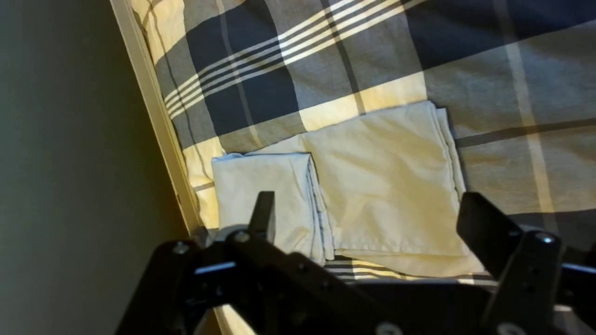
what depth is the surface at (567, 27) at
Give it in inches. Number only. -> 10.4
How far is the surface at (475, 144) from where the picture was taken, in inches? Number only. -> 12.9
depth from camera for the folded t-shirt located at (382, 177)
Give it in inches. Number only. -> 15.6
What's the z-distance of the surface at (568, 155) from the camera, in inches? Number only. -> 11.4
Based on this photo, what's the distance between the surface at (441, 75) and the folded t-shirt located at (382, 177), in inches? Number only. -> 5.0
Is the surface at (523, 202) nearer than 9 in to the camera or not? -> No.
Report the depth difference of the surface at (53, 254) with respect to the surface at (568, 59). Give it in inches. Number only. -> 20.1
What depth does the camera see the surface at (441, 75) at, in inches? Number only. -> 12.9
